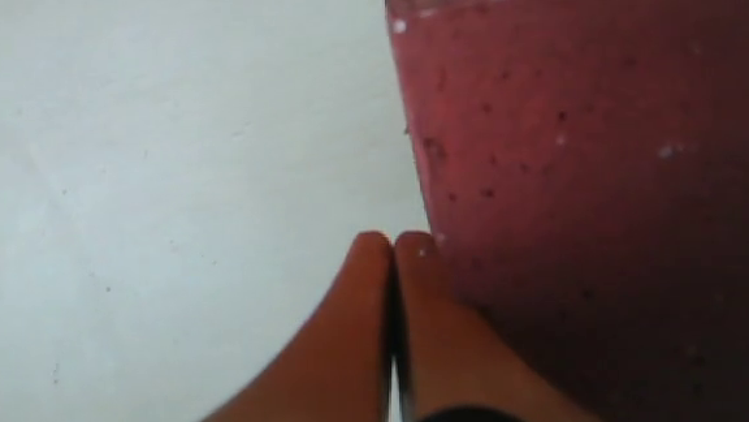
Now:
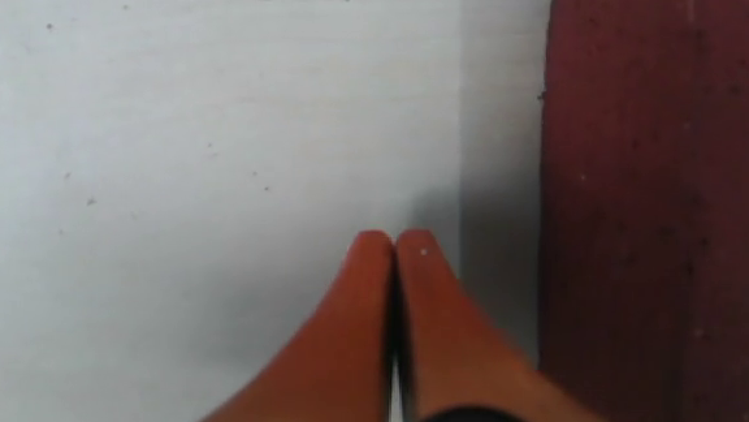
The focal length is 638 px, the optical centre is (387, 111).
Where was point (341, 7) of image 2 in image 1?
[210, 143]
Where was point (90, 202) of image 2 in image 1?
[84, 301]
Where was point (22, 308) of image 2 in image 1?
[58, 374]
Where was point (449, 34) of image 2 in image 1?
[287, 143]
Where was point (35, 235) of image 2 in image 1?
[56, 327]
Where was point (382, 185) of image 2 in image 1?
[267, 252]
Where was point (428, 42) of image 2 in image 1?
[274, 151]
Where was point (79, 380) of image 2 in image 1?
[102, 415]
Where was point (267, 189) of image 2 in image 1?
[191, 270]
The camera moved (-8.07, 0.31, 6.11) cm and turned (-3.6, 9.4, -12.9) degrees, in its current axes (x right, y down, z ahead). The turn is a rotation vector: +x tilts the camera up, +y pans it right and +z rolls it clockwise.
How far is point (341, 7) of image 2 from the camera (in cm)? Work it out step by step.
Match in image 1: (210, 143)
Lens distortion: small
With the camera's turn undone = (210, 143) rotated by (3.6, -9.4, 12.9) degrees = (93, 49)
Disparity in x = 93 - 341 = -248 px
Pixels from centre = 93 - 387 = -294 px
Depth = (focal length * move right - pixels from centre * move ahead) / disparity = (638 * (-8.07) - (-294) * 6.11) / (-248) = (-5148.66 - (-1796.34)) / (-248) = -3352.32 / (-248) = 13.5 cm
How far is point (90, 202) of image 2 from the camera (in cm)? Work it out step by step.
Match in image 1: (84, 301)
Lens distortion: small
With the camera's turn undone = (84, 301) rotated by (3.6, -9.4, 12.9) degrees = (-85, 185)
Disparity in x = -85 - 90 = -175 px
Pixels from centre = -85 - 387 = -472 px
Depth = (focal length * move right - pixels from centre * move ahead) / disparity = (638 * (-8.07) - (-472) * 6.11) / (-175) = (-5148.66 - (-2883.92)) / (-175) = -2264.74 / (-175) = 12.9 cm
